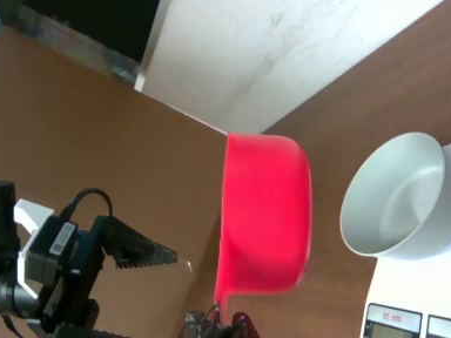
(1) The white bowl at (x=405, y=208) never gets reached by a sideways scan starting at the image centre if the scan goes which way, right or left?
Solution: left
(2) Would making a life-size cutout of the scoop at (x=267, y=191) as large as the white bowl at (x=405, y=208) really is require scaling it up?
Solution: yes
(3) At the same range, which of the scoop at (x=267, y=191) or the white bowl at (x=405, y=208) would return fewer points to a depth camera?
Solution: the scoop
